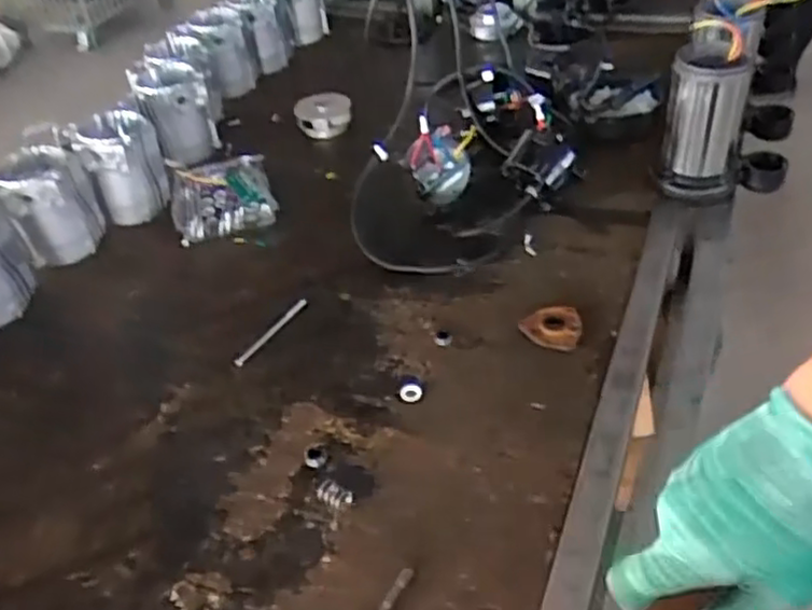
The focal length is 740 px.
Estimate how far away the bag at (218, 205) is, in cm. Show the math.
Opposite edges: (170, 210), (270, 186)
True size ≈ 15.4 cm
Size in the image = √((270 - 170)² + (210 - 186)²) = 103 px
Distance from the camera = focal length · true size / size in the image = 740 · 15.4 / 103 = 110.6 cm
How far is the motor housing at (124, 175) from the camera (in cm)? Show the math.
Opposite edges: (100, 113), (146, 222)
True size ≈ 17.5 cm
Size in the image = √((146 - 100)² + (222 - 113)²) = 118 px
Distance from the camera = focal length · true size / size in the image = 740 · 17.5 / 118 = 109.7 cm
